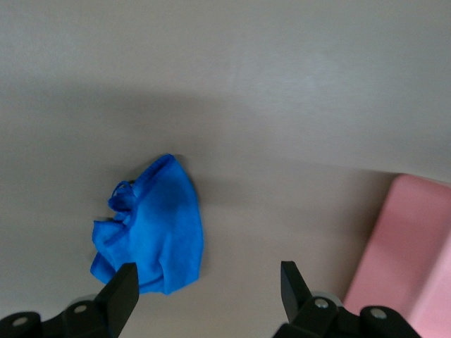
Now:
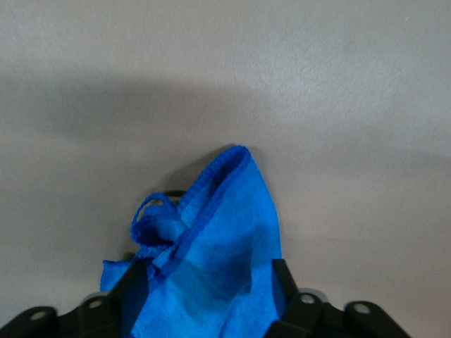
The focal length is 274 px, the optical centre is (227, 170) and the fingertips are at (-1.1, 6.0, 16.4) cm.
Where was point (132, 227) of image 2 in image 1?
[108, 199]
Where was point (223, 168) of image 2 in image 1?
[160, 166]
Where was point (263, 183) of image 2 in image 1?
[185, 175]
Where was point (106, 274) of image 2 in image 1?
[95, 230]
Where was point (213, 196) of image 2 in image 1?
[150, 181]
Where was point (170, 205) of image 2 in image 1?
[129, 187]
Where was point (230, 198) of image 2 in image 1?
[161, 183]
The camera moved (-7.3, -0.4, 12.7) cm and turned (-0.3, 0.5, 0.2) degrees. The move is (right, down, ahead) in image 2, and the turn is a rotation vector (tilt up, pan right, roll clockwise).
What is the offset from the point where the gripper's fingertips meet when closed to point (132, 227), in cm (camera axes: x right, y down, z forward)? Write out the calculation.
Same point in image 1: (108, 199)
Lens distortion: small
Without the rotation = (108, 199) rotated by (0.3, -0.5, -0.2) degrees = (105, 198)
Parallax in y = 198 - 227 = -29 px
Pixels from centre = 198 - 170 = 28 px
Depth = (focal length * move down - pixels from centre * move ahead) / parallax = (274 * (-0.4) - 28 * 12.7) / (-29) = (-109.6 - 355.6) / (-29) = -465.2 / (-29) = 16.0 cm
Right of the camera = (x - centre x) * depth / focal length = (132 - 227) * 16.0 / 274 = -5.5 cm
Down from the camera = (y - centre y) * depth / focal length = (227 - 170) * 16.0 / 274 = 3.3 cm
From the fingertips = (right, down, depth) - fingertips = (-5.5, 3.3, 16.0) - (-1.1, 6.0, 16.4) = (-4.4, -2.7, -0.4) cm
Is that point where the fingertips would close? no
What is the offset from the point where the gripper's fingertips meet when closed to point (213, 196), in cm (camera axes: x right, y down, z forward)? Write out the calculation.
Same point in image 1: (150, 181)
Lens distortion: small
Without the rotation = (150, 181) rotated by (0.3, -0.5, -0.2) degrees = (147, 180)
Parallax in x = 147 - 213 = -66 px
Pixels from centre = 147 - 227 = -80 px
Depth = (focal length * move right - pixels from centre * move ahead) / parallax = (274 * (-7.3) - (-80) * 12.7) / (-66) = (-2000.2 - (-1016)) / (-66) = -984.2 / (-66) = 14.9 cm
Right of the camera = (x - centre x) * depth / focal length = (213 - 227) * 14.9 / 274 = -0.8 cm
Down from the camera = (y - centre y) * depth / focal length = (196 - 170) * 14.9 / 274 = 1.4 cm
From the fingertips = (right, down, depth) - fingertips = (-0.8, 1.4, 14.9) - (-1.1, 6.0, 16.4) = (0.3, -4.6, -1.5) cm
Is that point where the fingertips would close? no
